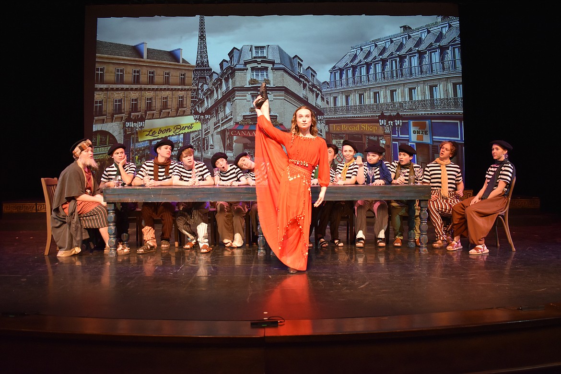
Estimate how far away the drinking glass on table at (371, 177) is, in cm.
533.2
